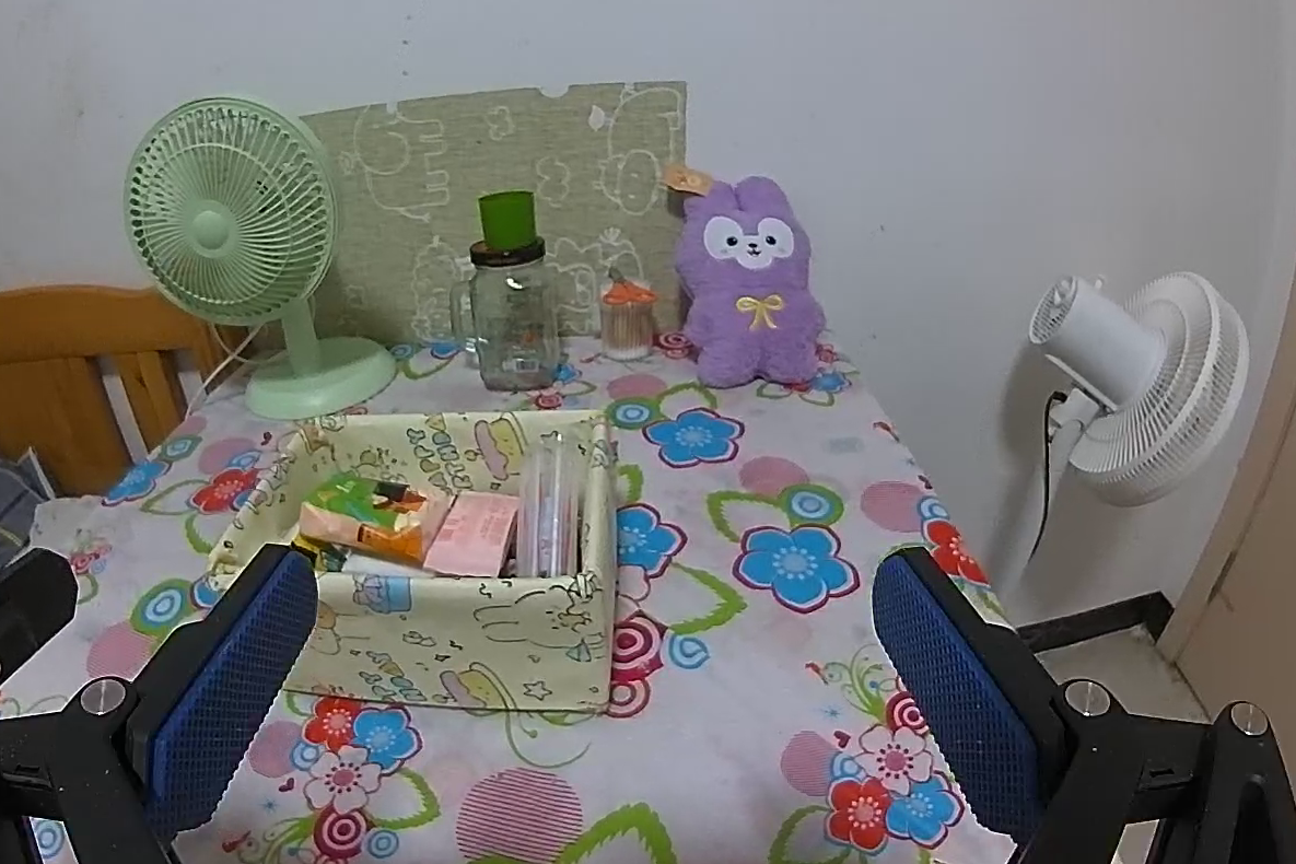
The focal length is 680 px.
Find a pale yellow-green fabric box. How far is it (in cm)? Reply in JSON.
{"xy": [528, 644], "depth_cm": 28.8}
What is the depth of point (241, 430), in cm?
61.2
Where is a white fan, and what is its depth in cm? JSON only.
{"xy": [1159, 368], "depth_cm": 54.9}
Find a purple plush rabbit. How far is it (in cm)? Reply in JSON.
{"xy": [752, 324], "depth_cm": 61.7}
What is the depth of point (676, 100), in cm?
67.6
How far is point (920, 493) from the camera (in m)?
0.457
